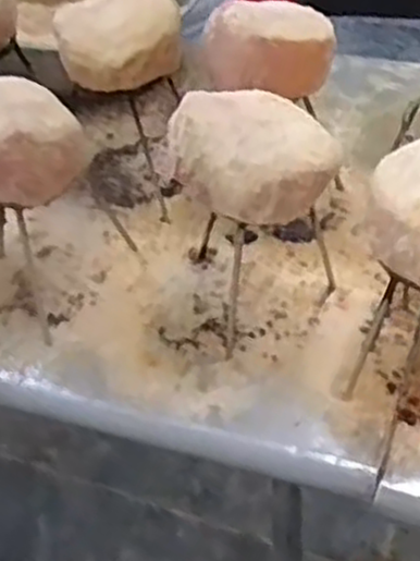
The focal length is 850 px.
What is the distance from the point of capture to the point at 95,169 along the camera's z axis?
1.09 metres

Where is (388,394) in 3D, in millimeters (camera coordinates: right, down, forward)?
(168, 107, 794)

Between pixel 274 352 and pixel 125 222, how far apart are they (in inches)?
10.40

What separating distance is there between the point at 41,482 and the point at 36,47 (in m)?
0.95

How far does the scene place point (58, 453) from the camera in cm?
171.7

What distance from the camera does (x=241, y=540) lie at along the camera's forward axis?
5.039 ft

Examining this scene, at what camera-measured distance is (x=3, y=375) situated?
2.776ft

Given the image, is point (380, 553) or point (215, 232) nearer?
point (215, 232)

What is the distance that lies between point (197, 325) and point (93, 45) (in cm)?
33.3

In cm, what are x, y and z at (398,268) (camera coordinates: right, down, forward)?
(15.3, -1.0, 69.0)

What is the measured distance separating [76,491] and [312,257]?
0.88 meters

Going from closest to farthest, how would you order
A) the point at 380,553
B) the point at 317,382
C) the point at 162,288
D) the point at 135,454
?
the point at 317,382 → the point at 162,288 → the point at 380,553 → the point at 135,454

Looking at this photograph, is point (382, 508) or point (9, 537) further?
point (9, 537)

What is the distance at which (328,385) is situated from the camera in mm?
796

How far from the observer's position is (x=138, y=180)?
104.3cm

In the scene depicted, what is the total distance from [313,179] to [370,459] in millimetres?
252

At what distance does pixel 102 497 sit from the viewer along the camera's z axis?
1590 mm

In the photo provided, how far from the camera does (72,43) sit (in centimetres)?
92.5

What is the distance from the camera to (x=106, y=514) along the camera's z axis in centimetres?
157.4

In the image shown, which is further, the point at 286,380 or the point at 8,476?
the point at 8,476

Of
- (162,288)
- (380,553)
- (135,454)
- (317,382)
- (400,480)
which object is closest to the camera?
(400,480)

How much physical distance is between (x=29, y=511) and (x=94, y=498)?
0.775ft

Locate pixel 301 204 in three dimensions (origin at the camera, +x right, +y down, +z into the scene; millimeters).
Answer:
(77, -63, 708)
